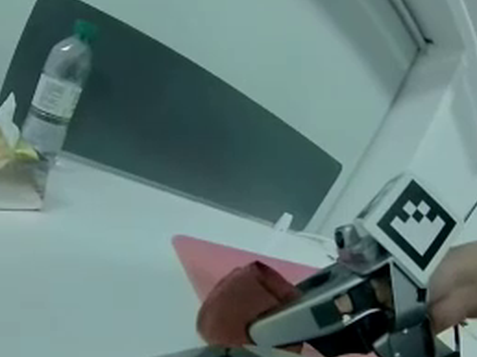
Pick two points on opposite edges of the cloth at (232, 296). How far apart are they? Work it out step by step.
Physical size ≈ 4.6 cm
Edge pixels: (217, 281), (256, 320)
Size in pixels = √((256 - 217)² + (320 - 281)²) = 55 px
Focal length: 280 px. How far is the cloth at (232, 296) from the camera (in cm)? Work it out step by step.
Depth = focal length · physical size / size in pixels = 280 · 4.6 / 55 = 23.4 cm
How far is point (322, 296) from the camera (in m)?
0.203
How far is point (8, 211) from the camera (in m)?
0.251
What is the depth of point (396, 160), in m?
1.096
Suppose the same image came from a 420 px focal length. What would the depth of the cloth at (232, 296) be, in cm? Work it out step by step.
Depth = focal length · physical size / size in pixels = 420 · 4.6 / 55 = 35.1 cm
